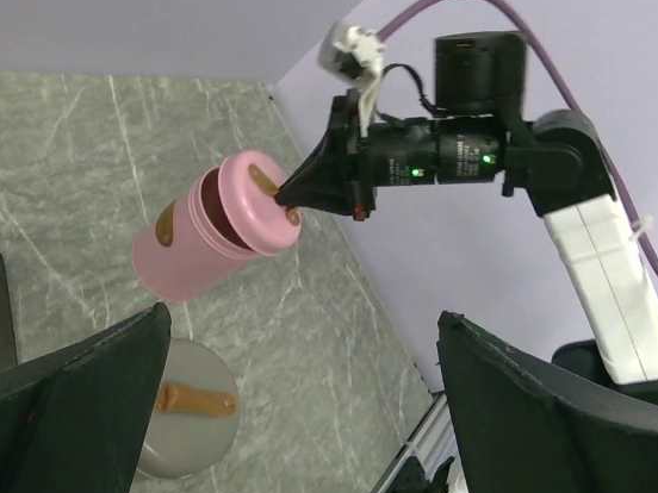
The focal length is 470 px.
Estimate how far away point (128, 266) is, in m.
0.552
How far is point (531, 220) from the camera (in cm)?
76.4
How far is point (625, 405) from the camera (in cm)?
7.8
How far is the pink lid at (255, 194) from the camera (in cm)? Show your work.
Actual span: about 10.3 cm
Endpoints: (243, 153), (274, 254)
Span in the image = sqrt((274 - 243)^2 + (254 - 153)^2) = 106 px
Distance from the camera = focal length * actual span / span in the image = 470 * 10.3 / 106 = 45.7 cm
